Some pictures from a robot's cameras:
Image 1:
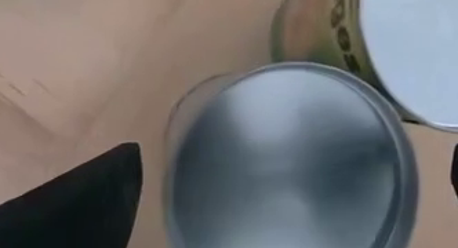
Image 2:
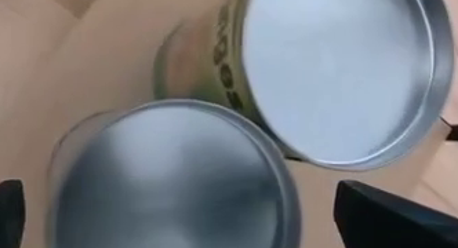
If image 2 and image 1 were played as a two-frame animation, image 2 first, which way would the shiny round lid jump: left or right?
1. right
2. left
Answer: 1
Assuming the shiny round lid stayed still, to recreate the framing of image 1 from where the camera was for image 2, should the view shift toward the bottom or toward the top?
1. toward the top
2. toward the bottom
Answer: 2
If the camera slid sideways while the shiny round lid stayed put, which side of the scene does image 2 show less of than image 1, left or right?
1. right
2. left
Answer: 2
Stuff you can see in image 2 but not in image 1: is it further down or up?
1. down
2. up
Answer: 2
